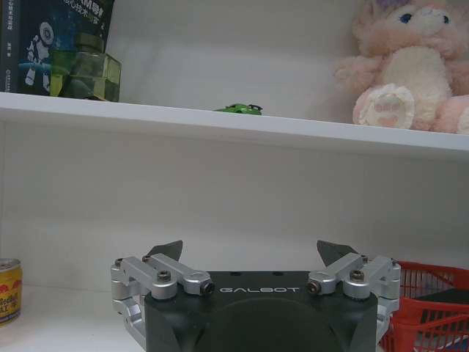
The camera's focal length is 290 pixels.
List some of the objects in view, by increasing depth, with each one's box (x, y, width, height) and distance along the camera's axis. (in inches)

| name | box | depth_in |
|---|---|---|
| green toy car | [216, 103, 47, 12] | 15.6 |
| dark blue book | [0, 0, 114, 95] | 15.6 |
| red plastic basket | [380, 262, 89, 90] | 16.3 |
| pink plush toy | [335, 0, 134, 135] | 17.3 |
| green glass bottle | [51, 33, 70, 69] | 17.4 |

